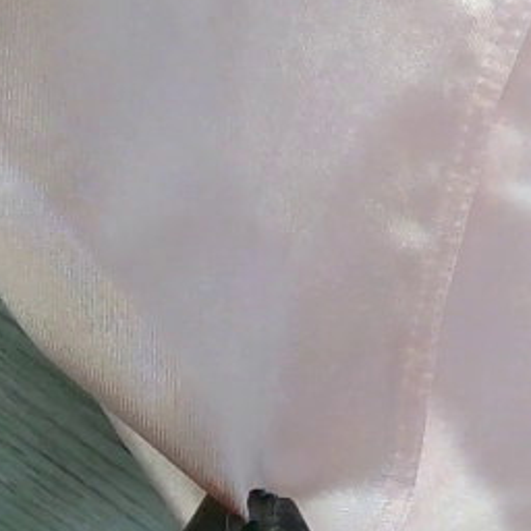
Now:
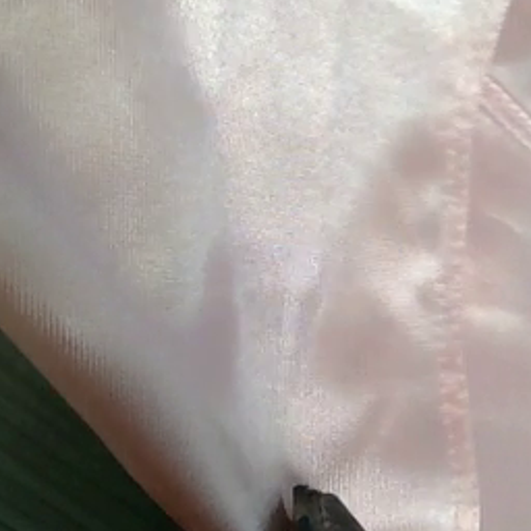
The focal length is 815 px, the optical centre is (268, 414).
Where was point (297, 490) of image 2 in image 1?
moved
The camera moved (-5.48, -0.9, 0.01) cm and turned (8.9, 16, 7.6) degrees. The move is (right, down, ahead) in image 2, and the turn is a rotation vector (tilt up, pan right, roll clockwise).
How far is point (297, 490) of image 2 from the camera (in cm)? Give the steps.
Match in image 1: it moved, so can't triangulate
Depth by eye ≈ 15.1 cm
